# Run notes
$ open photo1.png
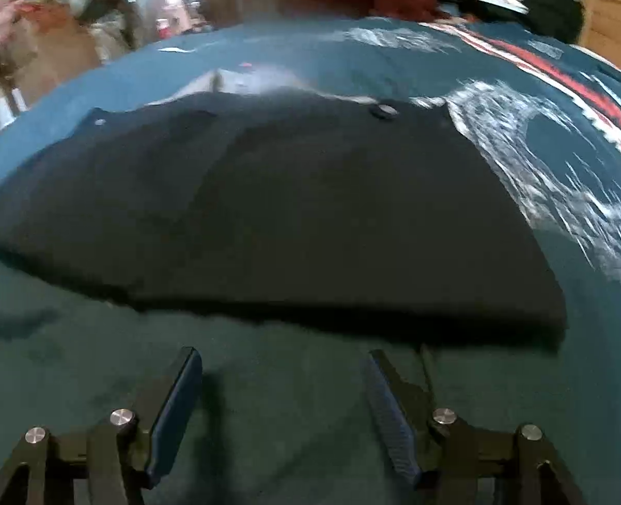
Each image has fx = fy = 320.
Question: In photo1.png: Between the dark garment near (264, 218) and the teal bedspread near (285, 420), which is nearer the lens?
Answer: the teal bedspread

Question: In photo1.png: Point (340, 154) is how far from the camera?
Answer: 233 mm

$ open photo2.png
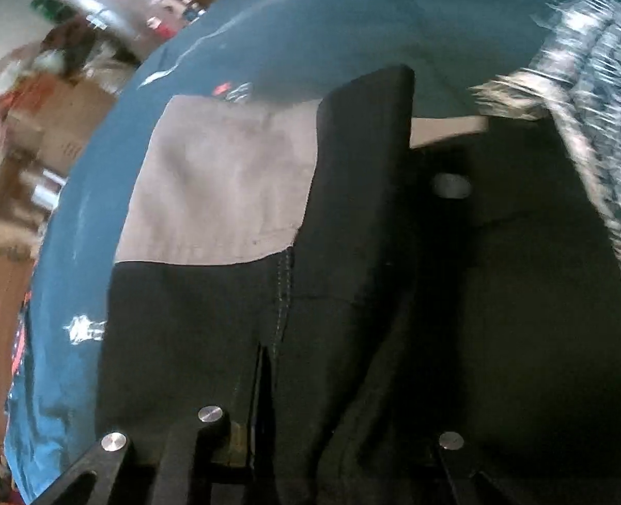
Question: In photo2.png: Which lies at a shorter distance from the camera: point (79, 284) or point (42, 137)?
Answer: point (79, 284)

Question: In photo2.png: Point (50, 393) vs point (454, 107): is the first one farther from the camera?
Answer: yes

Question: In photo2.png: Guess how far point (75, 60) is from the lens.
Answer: 1266 mm

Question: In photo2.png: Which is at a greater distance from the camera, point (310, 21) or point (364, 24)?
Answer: point (310, 21)

